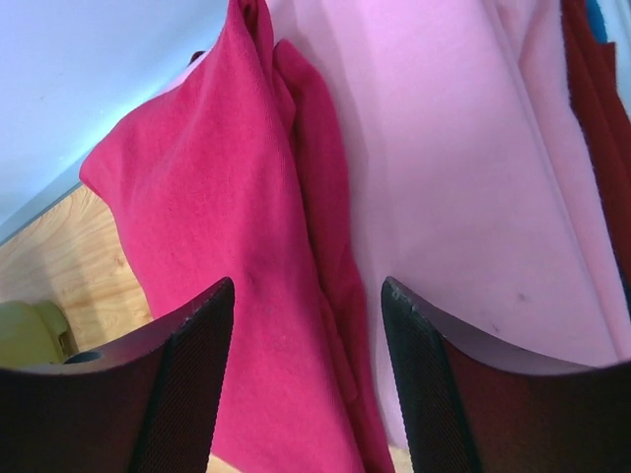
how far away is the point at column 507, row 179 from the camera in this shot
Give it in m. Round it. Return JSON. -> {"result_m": 0.13}
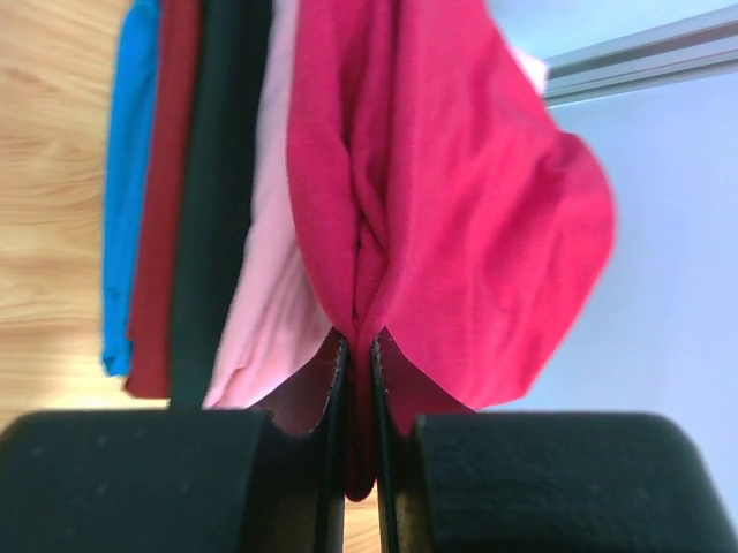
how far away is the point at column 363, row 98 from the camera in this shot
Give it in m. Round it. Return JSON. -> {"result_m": 0.16}
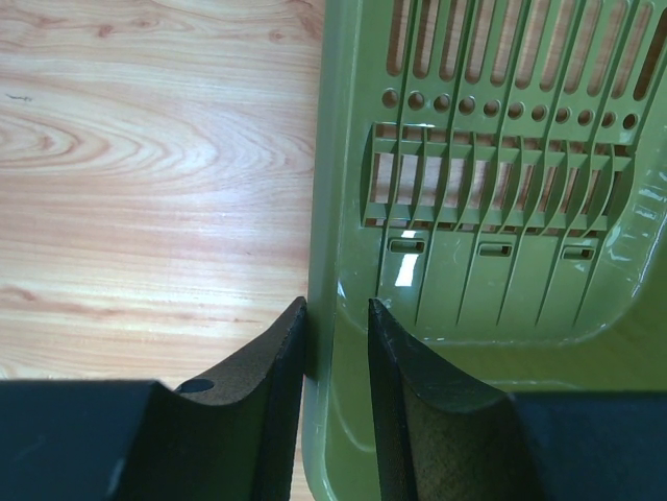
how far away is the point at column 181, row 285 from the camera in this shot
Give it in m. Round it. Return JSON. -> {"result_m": 0.30}
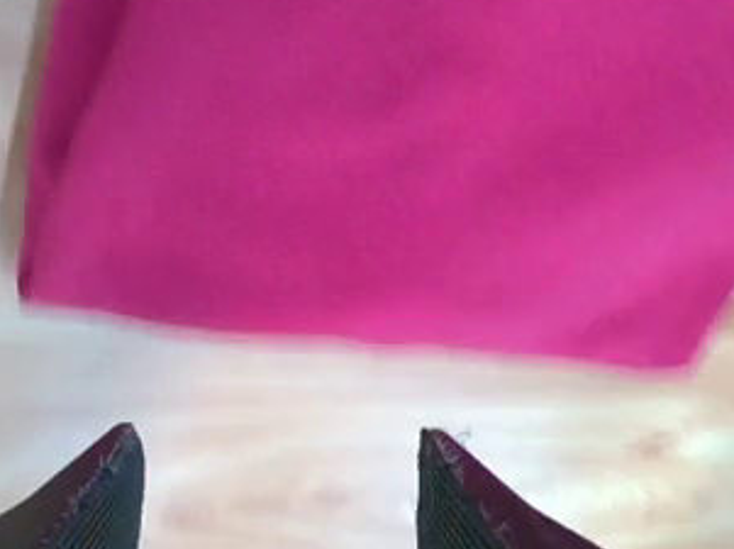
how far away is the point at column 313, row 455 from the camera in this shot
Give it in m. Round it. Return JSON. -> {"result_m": 0.31}
